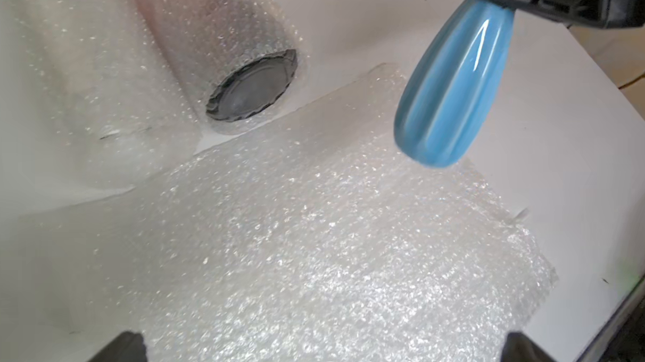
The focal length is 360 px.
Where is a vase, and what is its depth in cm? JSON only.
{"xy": [448, 92], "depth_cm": 23.3}
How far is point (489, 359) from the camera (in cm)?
33.0
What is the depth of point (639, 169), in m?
0.499
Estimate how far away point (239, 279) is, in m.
0.302
